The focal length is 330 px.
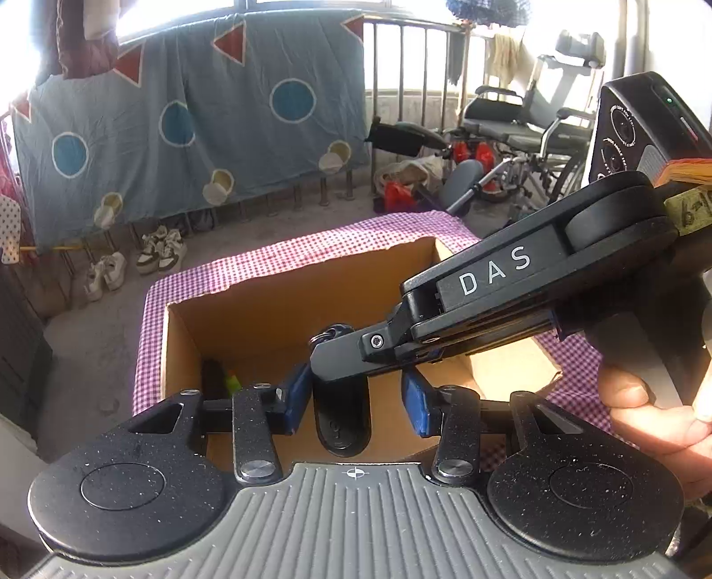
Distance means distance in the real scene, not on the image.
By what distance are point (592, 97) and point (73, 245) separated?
2.42 m

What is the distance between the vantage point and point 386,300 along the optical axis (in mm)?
383

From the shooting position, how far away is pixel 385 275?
1.175ft

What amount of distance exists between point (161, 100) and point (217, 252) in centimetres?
70.0

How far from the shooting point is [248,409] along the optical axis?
85 millimetres

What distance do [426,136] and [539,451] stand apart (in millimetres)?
1207

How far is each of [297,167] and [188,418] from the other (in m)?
1.49

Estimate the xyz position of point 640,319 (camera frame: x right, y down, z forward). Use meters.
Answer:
(0.090, 0.008, 0.078)

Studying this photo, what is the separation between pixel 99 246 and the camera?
4.085 ft

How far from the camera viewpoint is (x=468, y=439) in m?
0.07

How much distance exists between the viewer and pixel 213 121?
1.14m

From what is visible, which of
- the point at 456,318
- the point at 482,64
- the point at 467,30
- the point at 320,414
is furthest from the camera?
the point at 482,64

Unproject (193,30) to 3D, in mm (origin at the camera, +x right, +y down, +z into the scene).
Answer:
(-632, -1018, 871)

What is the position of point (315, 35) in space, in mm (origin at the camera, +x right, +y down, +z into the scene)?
(-175, -1070, 1077)

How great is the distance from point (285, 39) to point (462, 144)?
902 millimetres

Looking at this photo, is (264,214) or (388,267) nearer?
(388,267)

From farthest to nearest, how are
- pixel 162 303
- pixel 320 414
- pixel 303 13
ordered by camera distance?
1. pixel 303 13
2. pixel 162 303
3. pixel 320 414

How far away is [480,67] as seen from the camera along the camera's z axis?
143.7 centimetres

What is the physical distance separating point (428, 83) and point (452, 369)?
5.266 feet

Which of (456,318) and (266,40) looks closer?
(456,318)

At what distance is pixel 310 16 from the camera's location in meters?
1.01

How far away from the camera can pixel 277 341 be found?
0.36 m

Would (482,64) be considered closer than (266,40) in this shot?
No
